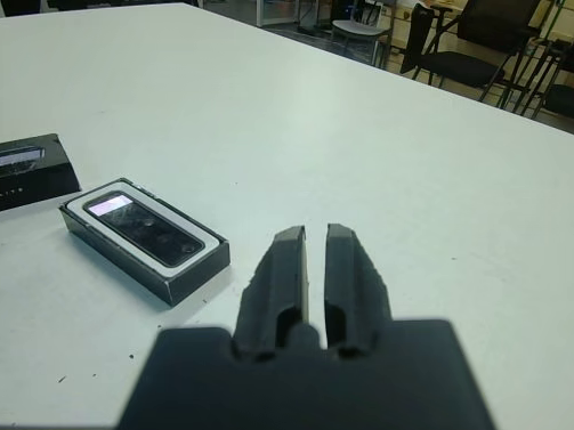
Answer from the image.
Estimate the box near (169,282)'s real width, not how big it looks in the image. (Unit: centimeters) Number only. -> 5.2
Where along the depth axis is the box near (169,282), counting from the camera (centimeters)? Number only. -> 19.1
